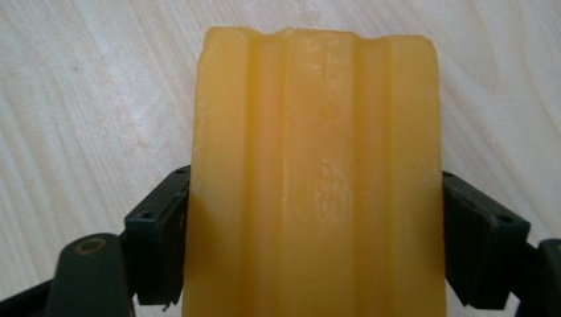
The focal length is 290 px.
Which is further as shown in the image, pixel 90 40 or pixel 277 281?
pixel 90 40

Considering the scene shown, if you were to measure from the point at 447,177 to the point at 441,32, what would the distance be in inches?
2.68

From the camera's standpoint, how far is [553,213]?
0.110 metres

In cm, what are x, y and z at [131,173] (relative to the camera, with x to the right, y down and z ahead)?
(-5.7, 0.6, 10.9)

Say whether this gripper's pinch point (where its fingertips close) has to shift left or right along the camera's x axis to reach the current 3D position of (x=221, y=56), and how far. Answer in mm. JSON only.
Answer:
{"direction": "left", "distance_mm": 25}

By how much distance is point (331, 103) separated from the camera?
78 mm

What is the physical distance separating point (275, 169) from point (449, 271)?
54 millimetres

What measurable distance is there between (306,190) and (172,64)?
78 mm

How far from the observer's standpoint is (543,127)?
113mm

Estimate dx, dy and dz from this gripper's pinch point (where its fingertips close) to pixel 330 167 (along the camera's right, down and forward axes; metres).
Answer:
(0.004, -0.004, -0.036)

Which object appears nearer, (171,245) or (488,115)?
(171,245)

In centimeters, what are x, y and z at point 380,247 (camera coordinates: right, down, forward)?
(2.6, 2.3, 7.4)

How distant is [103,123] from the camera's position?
0.364 feet

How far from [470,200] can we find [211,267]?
67 mm

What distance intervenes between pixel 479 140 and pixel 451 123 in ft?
0.042

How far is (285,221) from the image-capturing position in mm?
74

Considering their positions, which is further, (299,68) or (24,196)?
(24,196)

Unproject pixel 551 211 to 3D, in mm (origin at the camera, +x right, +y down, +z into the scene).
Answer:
(104, 21, 110)

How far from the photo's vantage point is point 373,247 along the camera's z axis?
0.074m

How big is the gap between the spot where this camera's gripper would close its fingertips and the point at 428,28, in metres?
0.079

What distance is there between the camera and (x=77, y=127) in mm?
111

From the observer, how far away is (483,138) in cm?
11.2

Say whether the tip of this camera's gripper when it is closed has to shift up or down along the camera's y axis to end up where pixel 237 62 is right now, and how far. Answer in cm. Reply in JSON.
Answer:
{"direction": "up", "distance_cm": 3.3}

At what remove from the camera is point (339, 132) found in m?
0.077

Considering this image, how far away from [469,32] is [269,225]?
0.113m
